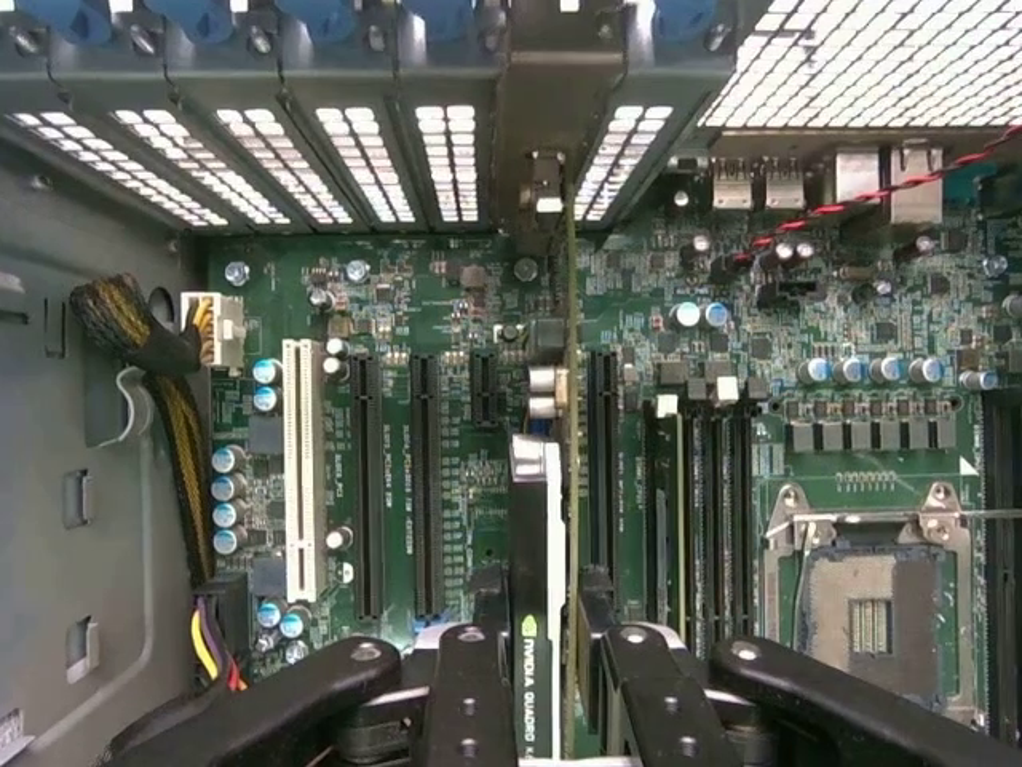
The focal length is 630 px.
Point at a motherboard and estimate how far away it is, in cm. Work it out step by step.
Pixel: (783, 488)
Edges: (214, 458), (982, 458)
Apparent span = 982 − 214 = 768 px
Actual span ≈ 27.2 cm
Distance from the camera = focal length × actual span ÷ apparent span = 630 × 27.2 ÷ 768 = 22.3 cm
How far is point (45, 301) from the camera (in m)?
0.15
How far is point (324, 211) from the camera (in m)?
0.19
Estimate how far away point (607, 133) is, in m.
0.14
